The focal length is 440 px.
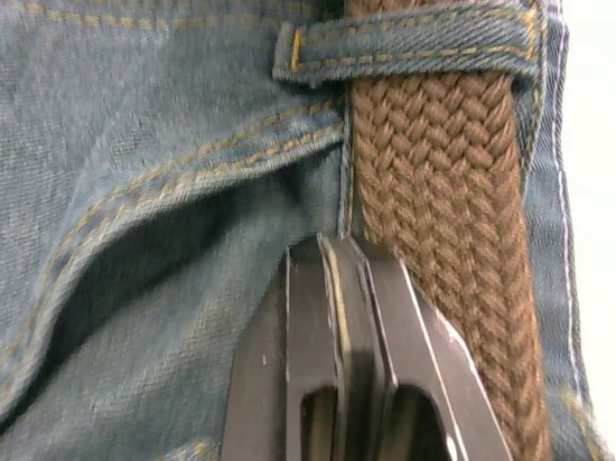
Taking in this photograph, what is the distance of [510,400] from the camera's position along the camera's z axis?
0.071m

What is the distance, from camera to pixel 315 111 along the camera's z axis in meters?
0.095

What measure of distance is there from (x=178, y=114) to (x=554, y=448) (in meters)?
0.096

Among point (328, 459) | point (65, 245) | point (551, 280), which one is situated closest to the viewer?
point (328, 459)

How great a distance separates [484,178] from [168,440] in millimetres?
73

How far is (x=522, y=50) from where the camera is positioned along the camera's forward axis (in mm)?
84

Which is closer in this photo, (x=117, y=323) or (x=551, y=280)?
(x=117, y=323)

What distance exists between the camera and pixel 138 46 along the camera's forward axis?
9.8 cm

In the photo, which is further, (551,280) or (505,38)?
(551,280)

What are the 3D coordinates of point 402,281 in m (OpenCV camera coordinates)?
(0.015, 0.008, 0.070)

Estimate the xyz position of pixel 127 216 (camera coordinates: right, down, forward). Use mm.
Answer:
(-32, -2, 77)

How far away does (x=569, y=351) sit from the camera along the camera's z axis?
9.9 cm

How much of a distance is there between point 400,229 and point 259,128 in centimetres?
3.5

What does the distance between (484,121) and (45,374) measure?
0.304ft

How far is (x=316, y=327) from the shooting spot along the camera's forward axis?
0.201 feet

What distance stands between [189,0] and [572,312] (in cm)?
11.6

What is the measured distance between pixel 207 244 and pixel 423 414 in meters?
0.054

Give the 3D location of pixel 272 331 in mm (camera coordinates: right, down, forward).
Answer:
(-5, 14, 61)

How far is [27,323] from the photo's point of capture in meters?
0.079

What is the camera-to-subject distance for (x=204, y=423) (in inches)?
2.90

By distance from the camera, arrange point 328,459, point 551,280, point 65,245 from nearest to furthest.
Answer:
point 328,459, point 65,245, point 551,280

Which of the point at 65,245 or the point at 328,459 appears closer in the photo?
the point at 328,459

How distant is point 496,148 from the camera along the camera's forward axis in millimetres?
82
